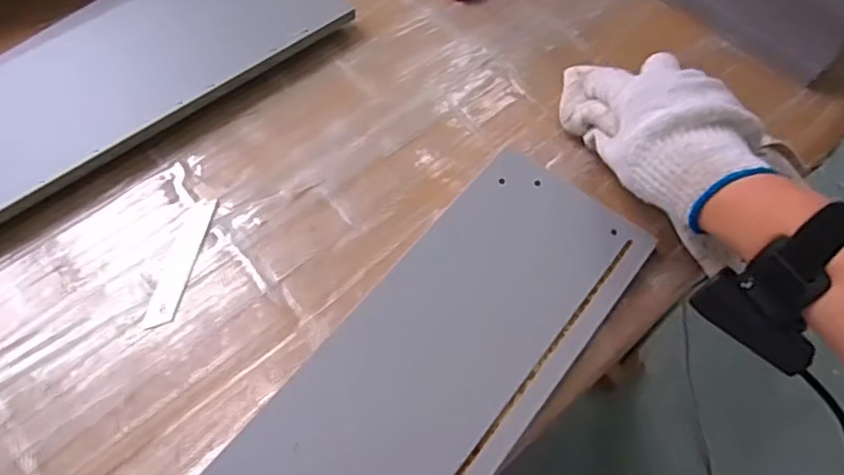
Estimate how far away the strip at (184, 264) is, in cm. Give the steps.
Edge pixels: (204, 200), (153, 329)
Actual span: about 9.6 cm
Apparent span = sqrt((204 - 153)^2 + (329 - 200)^2) = 139 px
Focal length: about 650 px
Distance = focal length * actual span / apparent span = 650 * 9.6 / 139 = 44.9 cm
